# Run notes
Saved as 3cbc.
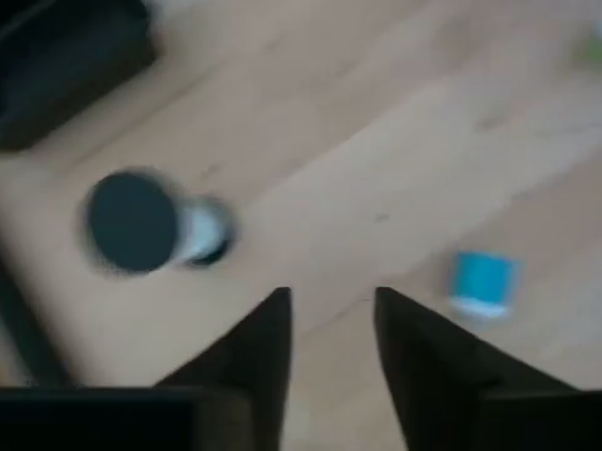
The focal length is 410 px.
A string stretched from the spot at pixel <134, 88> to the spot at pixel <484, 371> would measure twenty-eight centimetres.
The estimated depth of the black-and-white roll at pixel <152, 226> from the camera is seventeen centimetres.
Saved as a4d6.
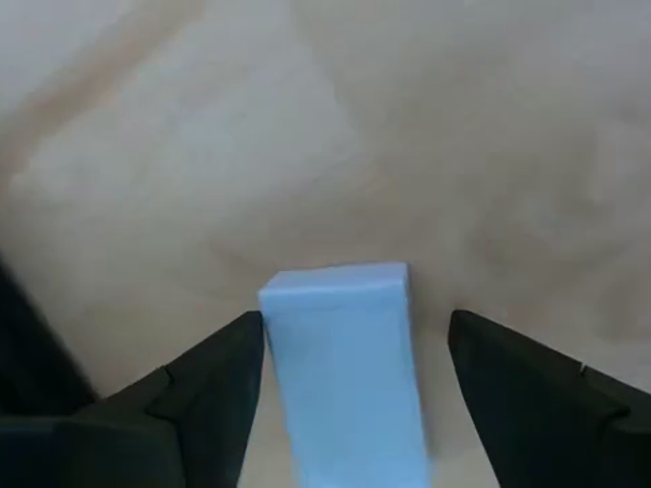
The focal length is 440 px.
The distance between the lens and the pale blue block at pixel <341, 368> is eleven centimetres.
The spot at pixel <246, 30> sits ten centimetres from the camera.
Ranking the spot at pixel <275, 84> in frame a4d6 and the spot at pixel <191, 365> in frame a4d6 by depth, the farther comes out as the spot at pixel <275, 84> in frame a4d6.
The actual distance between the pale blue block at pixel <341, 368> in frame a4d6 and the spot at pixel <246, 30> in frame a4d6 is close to eight centimetres.
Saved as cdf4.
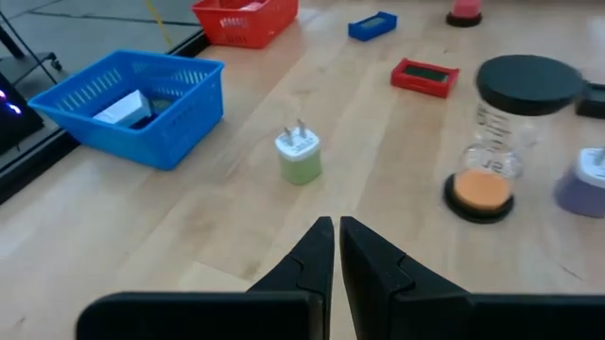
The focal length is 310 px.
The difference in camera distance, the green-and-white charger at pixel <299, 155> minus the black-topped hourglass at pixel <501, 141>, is six centimetres.
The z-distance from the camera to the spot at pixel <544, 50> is thirty-five centimetres.
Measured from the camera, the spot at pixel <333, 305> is eighteen centimetres away.
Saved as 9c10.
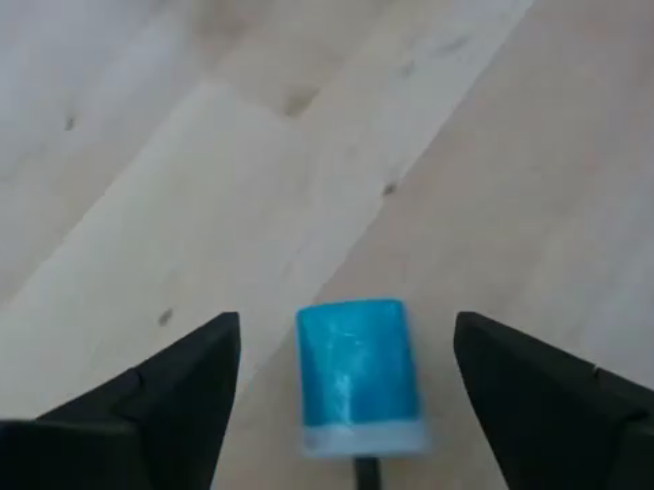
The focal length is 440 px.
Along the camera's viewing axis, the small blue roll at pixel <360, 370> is ten centimetres out.
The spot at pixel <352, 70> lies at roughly seventeen centimetres from the camera.
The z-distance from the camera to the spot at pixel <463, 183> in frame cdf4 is twenty-one centimetres.
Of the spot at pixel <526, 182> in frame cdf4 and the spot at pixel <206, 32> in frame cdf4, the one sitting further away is the spot at pixel <206, 32> in frame cdf4.
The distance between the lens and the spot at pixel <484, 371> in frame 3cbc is six centimetres.
